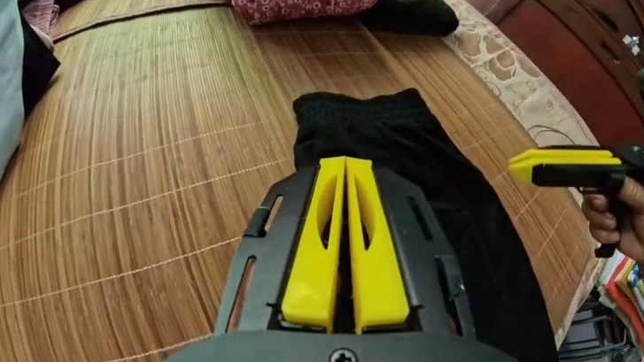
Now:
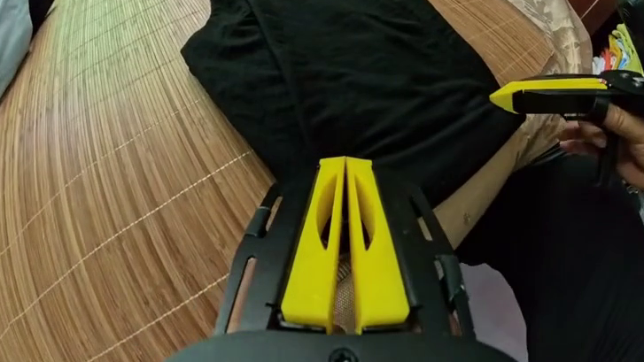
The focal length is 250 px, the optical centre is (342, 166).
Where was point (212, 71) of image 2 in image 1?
out of view
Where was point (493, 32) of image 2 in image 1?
[549, 242]
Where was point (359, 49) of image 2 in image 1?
hidden
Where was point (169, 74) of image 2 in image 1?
hidden
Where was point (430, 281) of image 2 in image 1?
on the gripper
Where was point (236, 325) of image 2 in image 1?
on the gripper
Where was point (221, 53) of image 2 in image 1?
hidden
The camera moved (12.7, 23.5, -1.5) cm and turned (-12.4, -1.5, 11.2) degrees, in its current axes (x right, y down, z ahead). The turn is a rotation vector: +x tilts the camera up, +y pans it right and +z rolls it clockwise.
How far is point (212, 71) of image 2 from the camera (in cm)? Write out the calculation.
Same point in image 1: out of view, so can't triangulate
Estimated depth ≈ 20.9 cm
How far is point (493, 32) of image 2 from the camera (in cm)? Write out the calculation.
Same point in image 1: (549, 242)
Lens distortion: too large to triangulate
Estimated depth ≈ 37.9 cm
